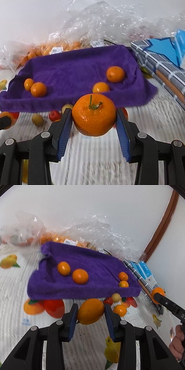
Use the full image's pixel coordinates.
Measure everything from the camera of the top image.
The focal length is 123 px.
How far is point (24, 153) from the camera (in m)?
0.061
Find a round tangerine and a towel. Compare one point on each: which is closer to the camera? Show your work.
Round tangerine: at (94, 117), depth ≈ 9.8 cm
Towel: at (75, 68), depth ≈ 35.7 cm
Depths: 9.8 < 35.7
Closer: round tangerine
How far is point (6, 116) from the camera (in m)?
0.158
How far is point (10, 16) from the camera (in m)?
0.438
